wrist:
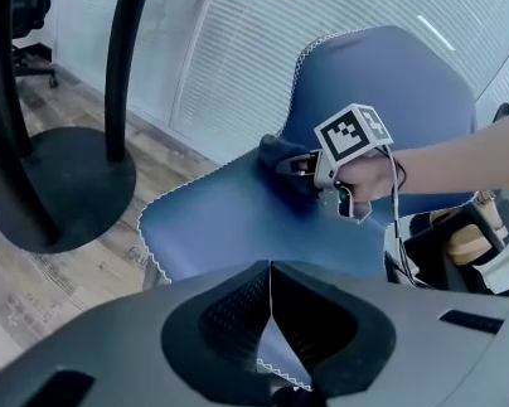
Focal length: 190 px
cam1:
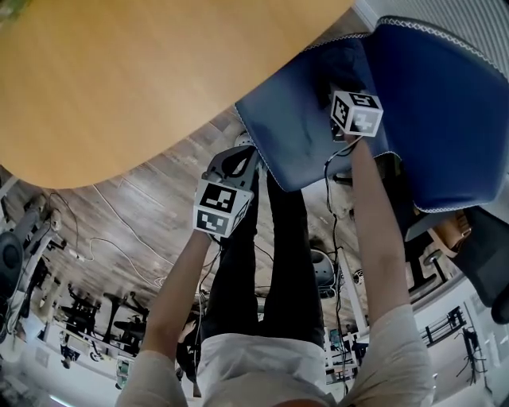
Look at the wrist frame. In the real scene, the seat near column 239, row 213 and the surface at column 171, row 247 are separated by 11 cm, point to point.
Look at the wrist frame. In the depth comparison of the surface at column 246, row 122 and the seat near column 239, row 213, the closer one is the seat near column 239, row 213.
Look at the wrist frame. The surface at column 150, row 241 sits 20 cm from the camera.
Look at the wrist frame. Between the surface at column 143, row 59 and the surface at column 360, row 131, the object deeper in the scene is the surface at column 143, row 59.
